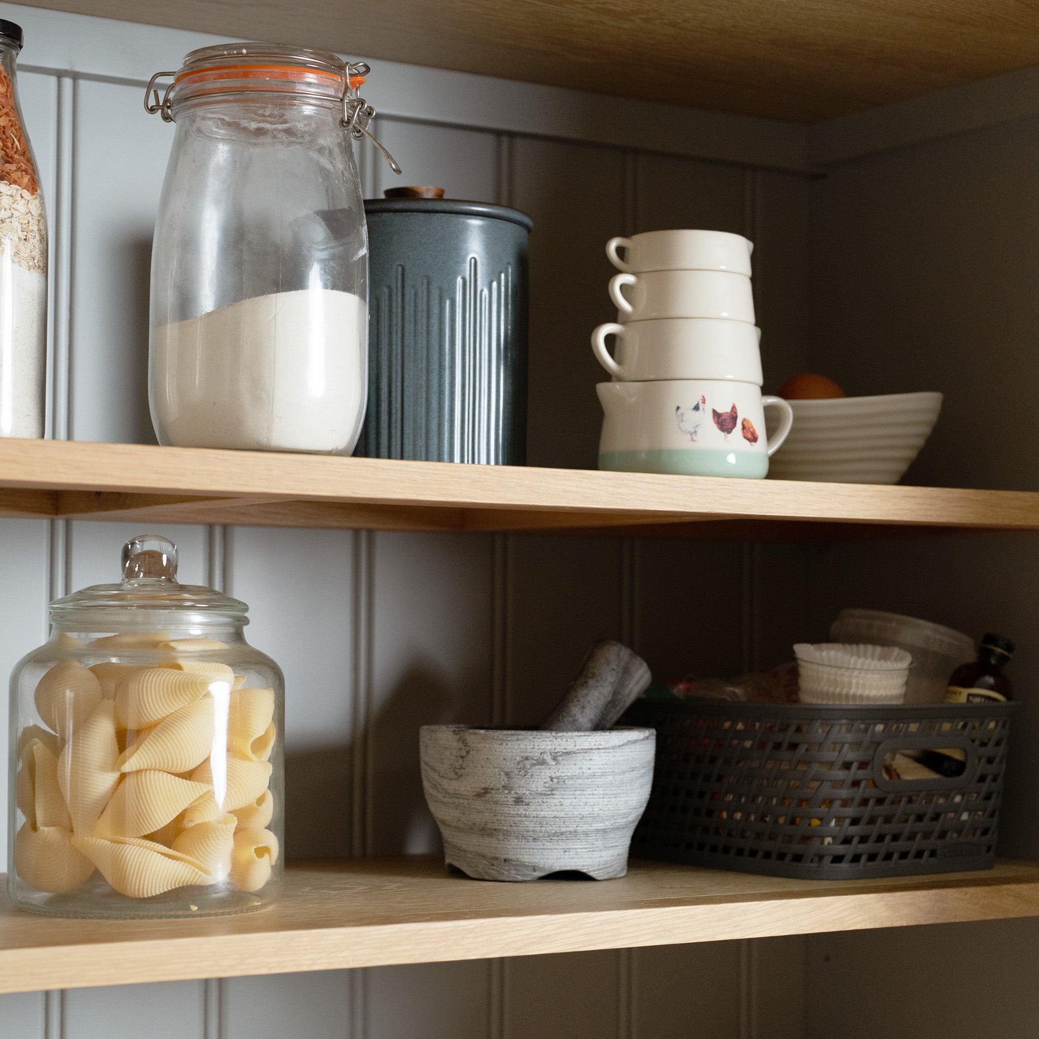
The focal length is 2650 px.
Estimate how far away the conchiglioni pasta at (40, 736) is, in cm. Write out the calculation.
Endpoints: (18, 748), (61, 748)
Real size ≈ 2.4 cm
Size in the image = 61 − 18 = 43 px
Distance = focal length × real size ÷ size in the image = 2650 × 2.4 ÷ 43 = 147.9 cm
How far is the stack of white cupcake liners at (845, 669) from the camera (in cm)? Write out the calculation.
Endpoints: (798, 670), (909, 670)
Real size ≈ 6.8 cm
Size in the image = 909 − 798 = 111 px
Distance = focal length × real size ÷ size in the image = 2650 × 6.8 ÷ 111 = 162.3 cm
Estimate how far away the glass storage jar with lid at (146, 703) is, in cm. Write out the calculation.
Endpoints: (146, 534), (146, 916)
Real size ≈ 21.1 cm
Size in the image = 916 − 534 = 382 px
Distance = focal length × real size ÷ size in the image = 2650 × 21.1 ÷ 382 = 146.4 cm
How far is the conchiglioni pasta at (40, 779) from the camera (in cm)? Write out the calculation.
Endpoints: (34, 738), (52, 827)
Real size ≈ 5.0 cm
Size in the image = √((52 − 34)² + (827 − 738)²) = 91 px
Distance = focal length × real size ÷ size in the image = 2650 × 5.0 ÷ 91 = 145.6 cm
